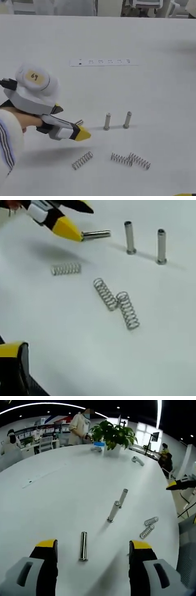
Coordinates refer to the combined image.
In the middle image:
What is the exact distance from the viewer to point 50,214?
230 mm

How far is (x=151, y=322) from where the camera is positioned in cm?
21.2

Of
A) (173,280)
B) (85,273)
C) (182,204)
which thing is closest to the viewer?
(173,280)

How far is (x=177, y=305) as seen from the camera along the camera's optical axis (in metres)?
0.217

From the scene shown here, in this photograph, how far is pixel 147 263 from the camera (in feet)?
0.895

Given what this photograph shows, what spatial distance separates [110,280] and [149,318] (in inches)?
3.45

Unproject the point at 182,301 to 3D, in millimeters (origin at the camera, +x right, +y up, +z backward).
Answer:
(109, -7, -217)

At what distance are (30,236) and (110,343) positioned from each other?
0.361m

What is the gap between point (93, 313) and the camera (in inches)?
9.53

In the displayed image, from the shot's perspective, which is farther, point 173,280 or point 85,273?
point 85,273

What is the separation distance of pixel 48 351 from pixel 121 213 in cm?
34.1

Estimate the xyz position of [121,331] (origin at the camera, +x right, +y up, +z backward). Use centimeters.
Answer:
(2.7, -4.1, -21.6)

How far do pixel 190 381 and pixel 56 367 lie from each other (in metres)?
0.153

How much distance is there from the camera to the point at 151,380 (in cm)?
17.2

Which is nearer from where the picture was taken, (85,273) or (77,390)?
(77,390)

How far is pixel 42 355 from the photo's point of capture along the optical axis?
0.220 meters

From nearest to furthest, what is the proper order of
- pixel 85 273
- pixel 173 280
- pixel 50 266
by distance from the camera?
1. pixel 173 280
2. pixel 85 273
3. pixel 50 266

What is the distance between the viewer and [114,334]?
0.710ft

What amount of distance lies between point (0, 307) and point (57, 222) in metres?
0.183

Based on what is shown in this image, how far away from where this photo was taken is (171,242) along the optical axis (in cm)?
29.1

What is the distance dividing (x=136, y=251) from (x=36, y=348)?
0.223m

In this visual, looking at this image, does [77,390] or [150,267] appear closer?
[77,390]

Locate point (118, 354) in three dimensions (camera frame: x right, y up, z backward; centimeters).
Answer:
(2.2, -6.6, -19.9)
